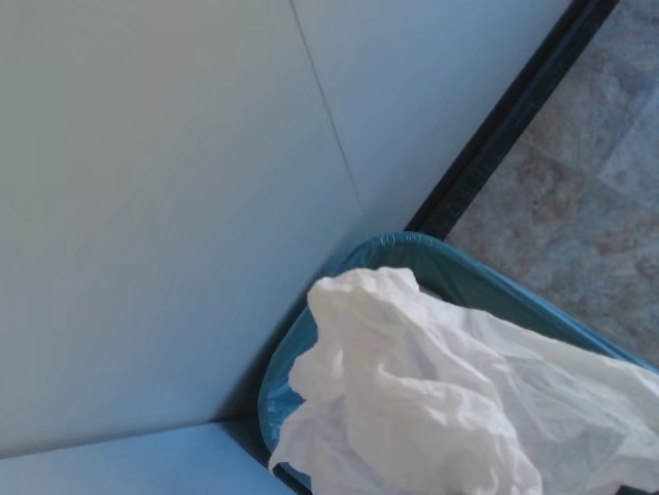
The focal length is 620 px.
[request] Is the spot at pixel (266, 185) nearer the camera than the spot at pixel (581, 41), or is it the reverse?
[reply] The spot at pixel (266, 185)
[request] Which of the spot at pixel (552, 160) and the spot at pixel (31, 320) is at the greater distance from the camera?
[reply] The spot at pixel (552, 160)
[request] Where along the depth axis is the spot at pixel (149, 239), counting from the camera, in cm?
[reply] 31.7 centimetres
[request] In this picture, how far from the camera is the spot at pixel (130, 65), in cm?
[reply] 23.4 centimetres
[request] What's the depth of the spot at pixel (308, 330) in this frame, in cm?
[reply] 59.4 centimetres
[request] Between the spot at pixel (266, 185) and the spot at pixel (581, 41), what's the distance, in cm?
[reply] 80.3 centimetres
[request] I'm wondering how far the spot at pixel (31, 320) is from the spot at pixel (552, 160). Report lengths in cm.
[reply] 85.2 centimetres
